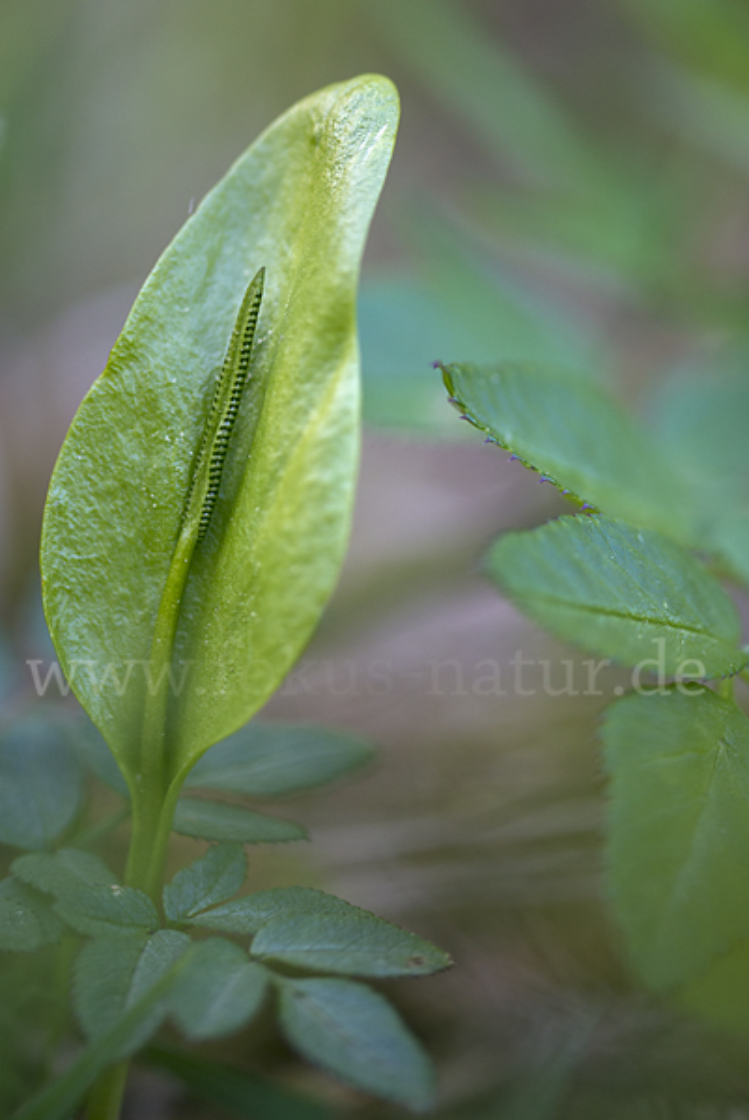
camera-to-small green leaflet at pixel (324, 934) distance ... 153 mm.
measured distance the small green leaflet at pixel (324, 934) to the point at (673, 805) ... 41 mm.
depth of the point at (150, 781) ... 169 mm.
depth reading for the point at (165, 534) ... 166 mm.
